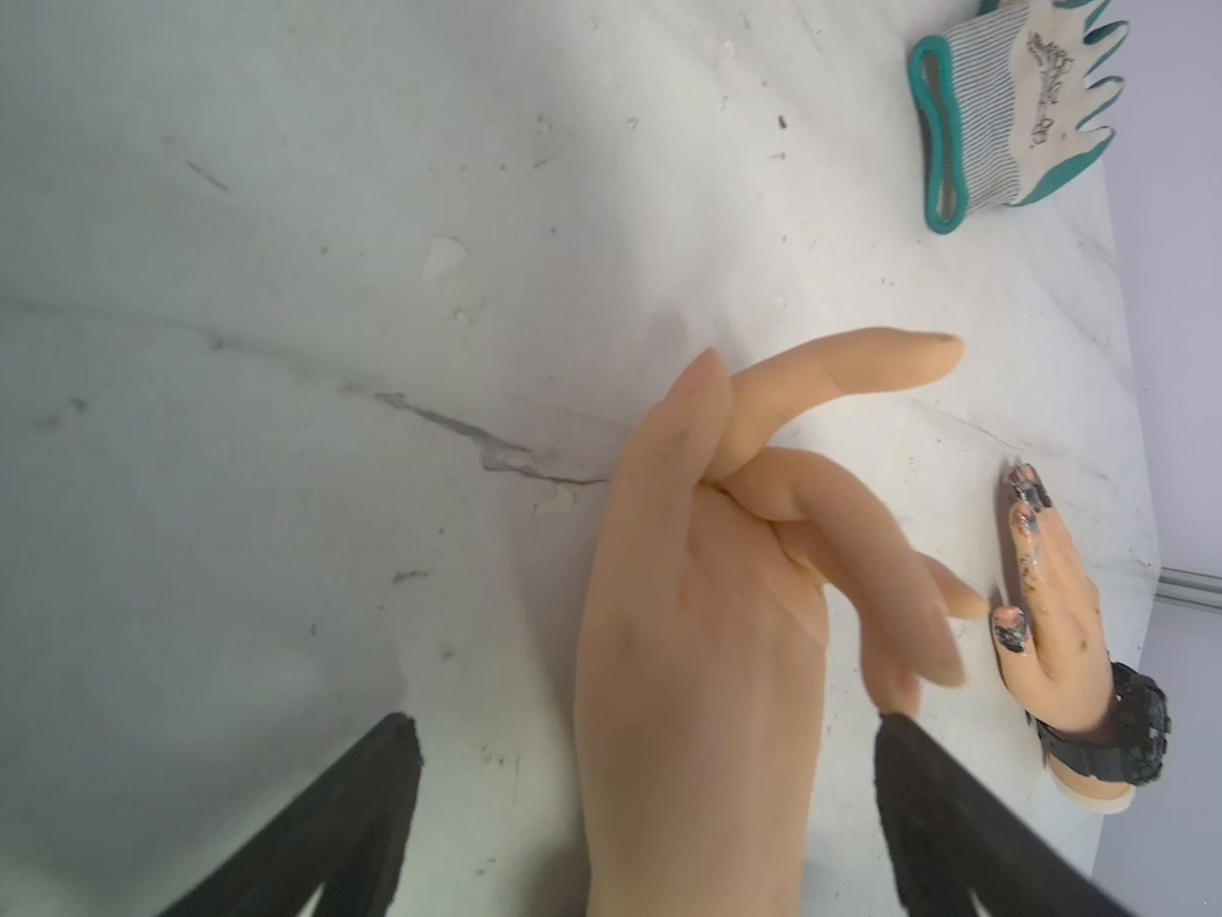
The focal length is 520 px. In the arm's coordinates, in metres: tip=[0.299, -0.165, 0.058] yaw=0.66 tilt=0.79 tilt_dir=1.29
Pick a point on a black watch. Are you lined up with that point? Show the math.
Black watch: pixel (1125, 756)
Spot straight below the gripper: (653, 743)
Offset right in the picture: about 0.347 m
Offset up in the picture: about -0.127 m
Picture right, in the arm's axes = (cos(yaw), sin(yaw)) = (cos(0.66), sin(0.66)) = (0.790, 0.613)
Picture up, in the arm's axes = (-sin(yaw), cos(yaw)) = (-0.613, 0.790)
Move = offset right * picture right + offset up * picture up = 0.347 * (0.790, 0.613) + (-0.127) * (-0.613, 0.790) = (0.352, 0.112) m
New position = tip + move = (0.299, -0.165) + (0.352, 0.112) = (0.651, -0.053) m
Distance to move = sqrt(0.352^2 + 0.112^2) = 0.369 m
Lined up (within 0.02 m)? 0.369 >= 0.02, so no
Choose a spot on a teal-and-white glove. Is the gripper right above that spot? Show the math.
Teal-and-white glove: pixel (1008, 100)
Spot straight below the gripper: (653, 743)
Offset right in the picture: about 0.215 m
Offset up in the picture: about 0.192 m
Picture right, in the arm's axes = (cos(yaw), sin(yaw)) = (cos(0.66), sin(0.66)) = (0.790, 0.613)
Picture up, in the arm's axes = (-sin(yaw), cos(yaw)) = (-0.613, 0.790)
Move = offset right * picture right + offset up * picture up = 0.215 * (0.790, 0.613) + 0.192 * (-0.613, 0.790) = (0.052, 0.283) m
New position = tip + move = (0.299, -0.165) + (0.052, 0.283) = (0.351, 0.118) m
Distance to move = sqrt(0.052^2 + 0.283^2) = 0.288 m
Lined up (within 0.02 m)? 0.288 >= 0.02, so no
